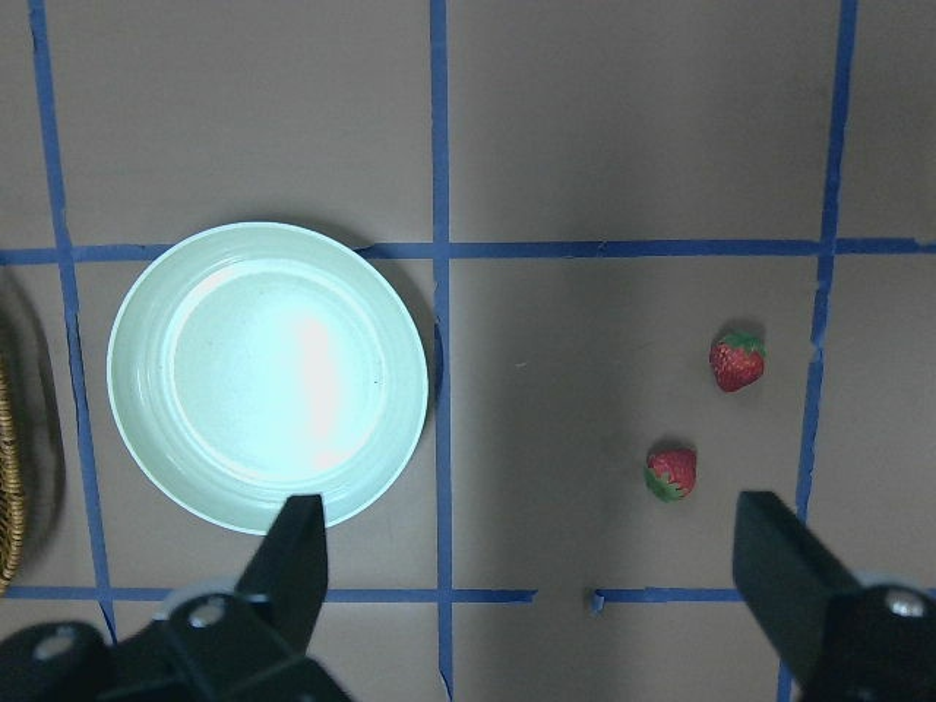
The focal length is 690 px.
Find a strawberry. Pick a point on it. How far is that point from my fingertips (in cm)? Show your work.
Where the fingertips would meet: at (528, 513), depth ≈ 15.9 cm
Strawberry: at (736, 357), depth ≈ 40.5 cm
Forward = object depth - fingertip depth = 40.5 - 15.9 = 24.6 cm
Right of the fingertips ≈ 14.1 cm
Down from the fingertips ≈ -3.3 cm
Straight-line distance = √(forward² + right² + down²) = √(24.6² + 14.1² + (-3.3)²) = 28.5 cm
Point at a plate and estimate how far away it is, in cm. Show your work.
Location: (268, 380)
Edge pixels: (108, 394), (425, 358)
Size in pixels = √((425 - 108)² + (394 - 358)²) = 319 px
Physical size ≈ 19.6 cm
Distance from the camera = focal length × physical size / size in pixels = 690 × 19.6 / 319 = 42.4 cm
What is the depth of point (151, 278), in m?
0.405
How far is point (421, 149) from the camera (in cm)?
41.1
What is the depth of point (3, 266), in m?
0.429
